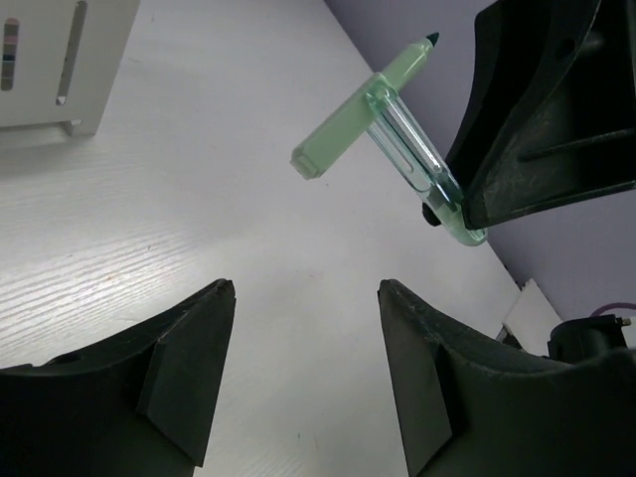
Could you tell me how far apart the spot at (109, 27) and the spot at (459, 207) really are? 22.3 cm
distance camera the spot at (257, 184) 38.4 cm
Please tell me whether the spot at (459, 207) or the spot at (109, 27) is farther from the camera. the spot at (109, 27)
How far do you reckon the spot at (414, 46) is from the spot at (146, 135)? 25.7 cm
Straight-line distance, the spot at (223, 316) to the spot at (537, 77)? 15.8 cm
Does the spot at (223, 316) appear deeper in the image than the spot at (537, 77)? True or false? false
The spot at (414, 46) closer than the spot at (146, 135)? True or false? true
